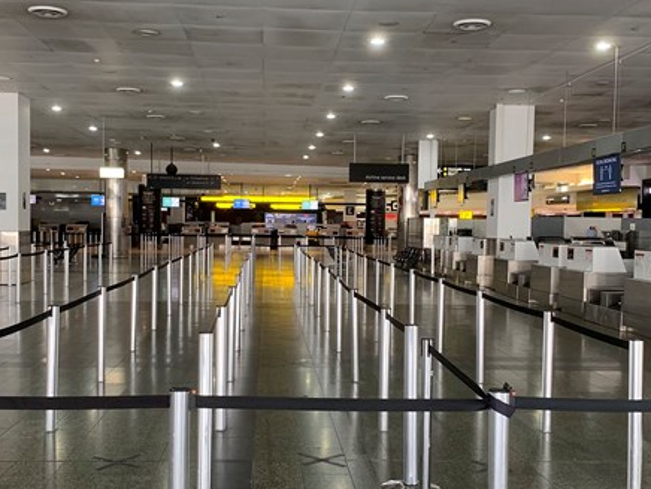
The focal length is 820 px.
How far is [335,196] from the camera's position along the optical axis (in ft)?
236

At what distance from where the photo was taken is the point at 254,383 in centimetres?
852

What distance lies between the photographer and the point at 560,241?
856 inches

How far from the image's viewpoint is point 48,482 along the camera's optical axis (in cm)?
522

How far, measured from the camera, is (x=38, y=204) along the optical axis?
203ft

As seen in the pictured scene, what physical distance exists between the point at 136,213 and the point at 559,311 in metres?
43.9

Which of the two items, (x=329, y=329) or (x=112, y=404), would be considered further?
(x=329, y=329)

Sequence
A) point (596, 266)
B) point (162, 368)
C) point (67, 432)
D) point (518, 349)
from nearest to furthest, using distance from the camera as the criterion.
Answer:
1. point (67, 432)
2. point (162, 368)
3. point (518, 349)
4. point (596, 266)

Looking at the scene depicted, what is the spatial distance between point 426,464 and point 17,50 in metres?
14.0

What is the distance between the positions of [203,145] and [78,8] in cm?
2394

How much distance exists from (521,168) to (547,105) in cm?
308

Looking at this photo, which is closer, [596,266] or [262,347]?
[262,347]

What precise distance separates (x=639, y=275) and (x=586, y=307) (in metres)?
1.93

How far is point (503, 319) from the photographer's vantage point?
15.1m

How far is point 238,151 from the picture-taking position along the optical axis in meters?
40.0

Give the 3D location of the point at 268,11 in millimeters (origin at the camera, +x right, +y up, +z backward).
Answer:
(-895, 3615, -12888)

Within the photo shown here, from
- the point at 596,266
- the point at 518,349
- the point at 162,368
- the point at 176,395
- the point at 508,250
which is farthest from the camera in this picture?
the point at 508,250

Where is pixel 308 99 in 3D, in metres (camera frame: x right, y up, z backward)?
(-0.46, 3.89, -22.23)

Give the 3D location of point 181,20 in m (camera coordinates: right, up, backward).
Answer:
(-2.36, 3.66, -13.54)

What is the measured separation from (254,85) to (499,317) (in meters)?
8.66

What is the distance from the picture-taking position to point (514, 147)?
2255 centimetres

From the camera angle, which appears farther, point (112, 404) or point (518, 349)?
point (518, 349)

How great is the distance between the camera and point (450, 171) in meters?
43.4
